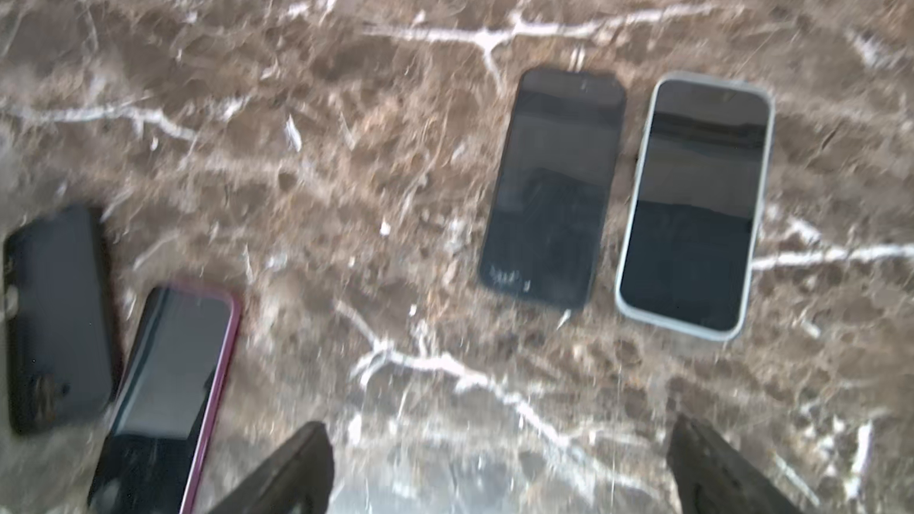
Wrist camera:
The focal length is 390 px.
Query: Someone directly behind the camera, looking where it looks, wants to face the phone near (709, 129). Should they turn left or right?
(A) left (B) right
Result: B
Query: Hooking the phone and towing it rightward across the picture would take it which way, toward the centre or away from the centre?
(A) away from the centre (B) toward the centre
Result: A
